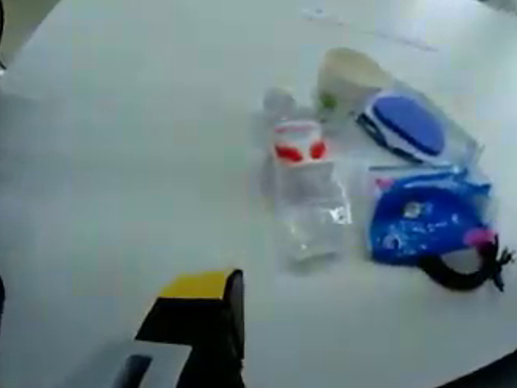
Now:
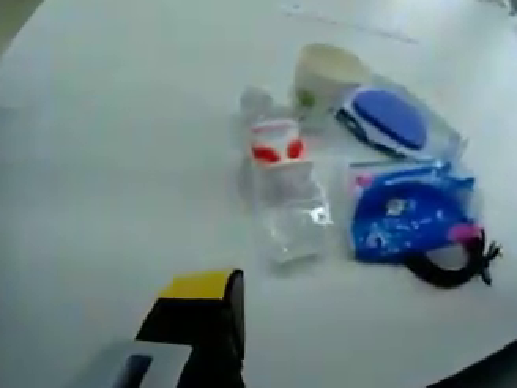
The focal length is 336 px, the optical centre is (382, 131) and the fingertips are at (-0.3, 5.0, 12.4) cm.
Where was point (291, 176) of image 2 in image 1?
[313, 176]
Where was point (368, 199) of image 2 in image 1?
[386, 201]
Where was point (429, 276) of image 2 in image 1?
[444, 279]
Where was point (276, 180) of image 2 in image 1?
[298, 179]
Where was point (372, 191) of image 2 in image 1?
[391, 194]
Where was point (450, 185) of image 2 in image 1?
[466, 190]
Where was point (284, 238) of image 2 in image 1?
[304, 236]
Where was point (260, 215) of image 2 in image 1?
[281, 213]
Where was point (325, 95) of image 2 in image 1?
[347, 98]
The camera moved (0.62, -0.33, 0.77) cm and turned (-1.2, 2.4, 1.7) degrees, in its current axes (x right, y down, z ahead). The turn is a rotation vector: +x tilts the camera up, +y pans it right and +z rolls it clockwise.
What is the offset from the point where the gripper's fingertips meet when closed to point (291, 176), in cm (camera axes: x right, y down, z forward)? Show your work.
In image 1: (313, 176)
Lens distortion: small
Corrected for the turn = (313, 176) rotated by (1.2, -2.4, -1.7) degrees = (300, 171)
Disparity in x = 300 - 291 = 9 px, too small to triangulate
Estimated depth ≈ 26.5 cm
Right of the camera ≈ -7.4 cm
Down from the camera ≈ 3.7 cm
From the fingertips = (right, down, depth) - fingertips = (-7.4, 3.7, 26.5) - (-0.3, 5.0, 12.4) = (-7.1, -1.3, 14.1) cm
Between the fingers? no
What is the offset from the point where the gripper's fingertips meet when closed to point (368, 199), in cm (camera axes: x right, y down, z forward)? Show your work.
In image 1: (386, 201)
Lens distortion: small
Corrected for the turn = (386, 201) rotated by (1.2, -2.4, -1.7) degrees = (374, 194)
Disparity in x = 374 - 368 = 6 px, too small to triangulate
Estimated depth ≈ 30.9 cm
Right of the camera ≈ -1.4 cm
Down from the camera ≈ 6.4 cm
From the fingertips = (right, down, depth) - fingertips = (-1.4, 6.4, 30.9) - (-0.3, 5.0, 12.4) = (-1.1, 1.4, 18.5) cm
Between the fingers? no
